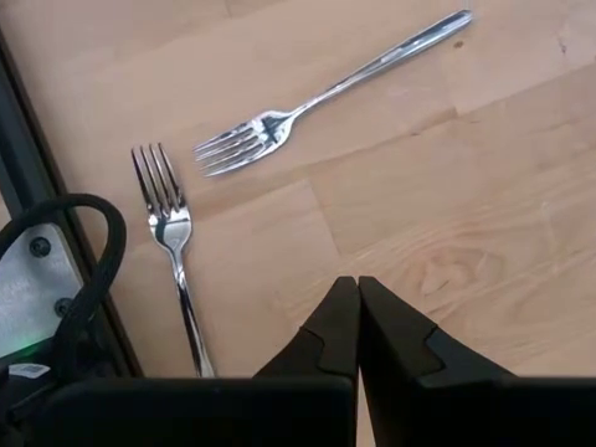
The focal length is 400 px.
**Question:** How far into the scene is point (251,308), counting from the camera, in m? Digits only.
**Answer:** 0.214

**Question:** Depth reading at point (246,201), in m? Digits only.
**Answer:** 0.215

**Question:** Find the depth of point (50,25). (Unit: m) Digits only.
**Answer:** 0.215

